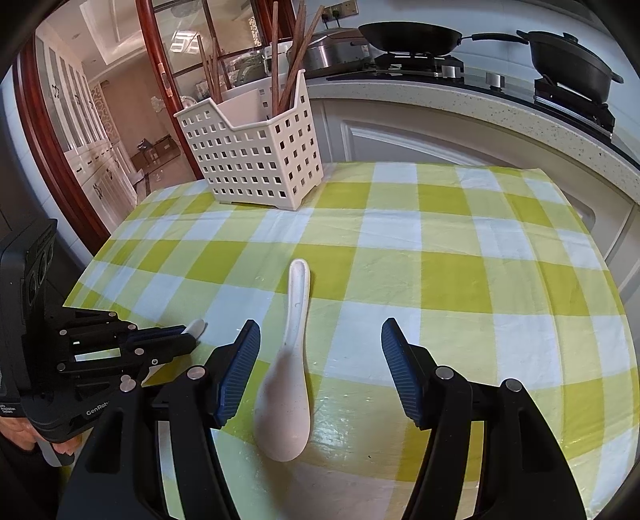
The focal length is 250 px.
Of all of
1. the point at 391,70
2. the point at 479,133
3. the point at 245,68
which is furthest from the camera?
the point at 245,68

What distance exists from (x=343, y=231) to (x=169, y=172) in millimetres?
4189

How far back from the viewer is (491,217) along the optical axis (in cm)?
20.7

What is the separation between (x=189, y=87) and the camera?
9.727 ft

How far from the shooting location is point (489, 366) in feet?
0.394

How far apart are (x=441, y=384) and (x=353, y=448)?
0.250ft

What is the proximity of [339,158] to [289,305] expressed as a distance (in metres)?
0.607

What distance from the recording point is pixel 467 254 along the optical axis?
0.183m

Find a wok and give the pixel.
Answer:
[412, 36]

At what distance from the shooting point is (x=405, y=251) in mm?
200

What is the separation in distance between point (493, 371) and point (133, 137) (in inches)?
240.35

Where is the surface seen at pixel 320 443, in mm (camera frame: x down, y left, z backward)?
(101, 1, -113)

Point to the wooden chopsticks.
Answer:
[275, 72]

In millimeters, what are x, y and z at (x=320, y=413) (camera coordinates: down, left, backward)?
(87, 1, -126)

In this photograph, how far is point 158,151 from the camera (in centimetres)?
422.3

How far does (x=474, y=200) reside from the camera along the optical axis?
0.230 m

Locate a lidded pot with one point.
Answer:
[572, 60]

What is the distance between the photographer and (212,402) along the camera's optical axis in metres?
0.066

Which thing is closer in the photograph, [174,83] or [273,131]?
[273,131]

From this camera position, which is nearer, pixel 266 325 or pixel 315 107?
pixel 266 325
